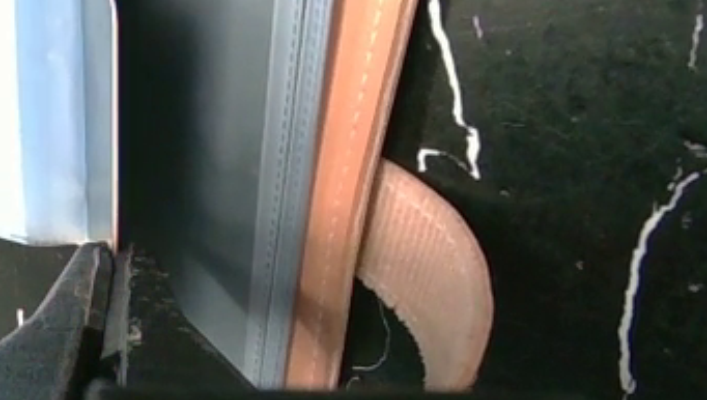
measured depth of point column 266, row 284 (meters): 0.151
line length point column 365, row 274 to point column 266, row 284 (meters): 0.019
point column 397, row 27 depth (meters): 0.121
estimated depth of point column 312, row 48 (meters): 0.128
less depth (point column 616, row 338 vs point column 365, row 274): point column 616, row 338
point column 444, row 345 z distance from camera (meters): 0.135
